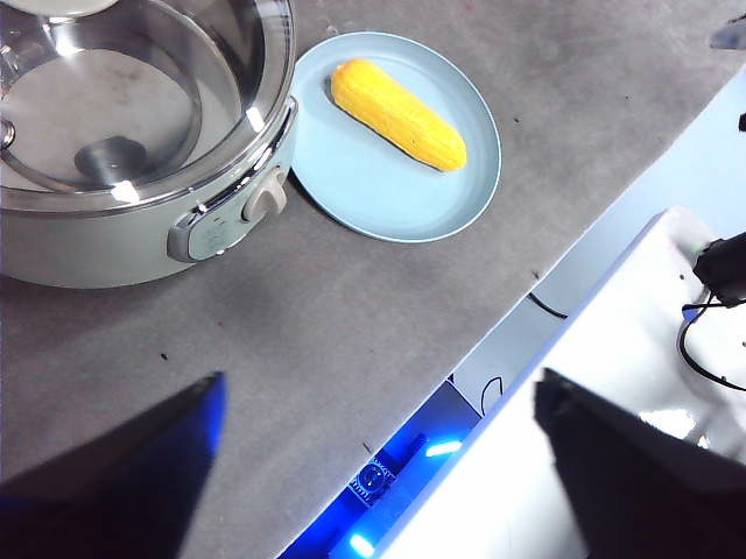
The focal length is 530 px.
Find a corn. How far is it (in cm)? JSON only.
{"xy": [398, 113], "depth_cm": 45.0}
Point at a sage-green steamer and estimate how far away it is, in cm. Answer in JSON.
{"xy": [105, 245], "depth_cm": 28.5}
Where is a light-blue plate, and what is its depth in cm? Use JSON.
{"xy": [373, 192], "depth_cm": 45.0}
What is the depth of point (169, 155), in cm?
37.6
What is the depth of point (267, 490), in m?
0.363
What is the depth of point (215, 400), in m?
0.122
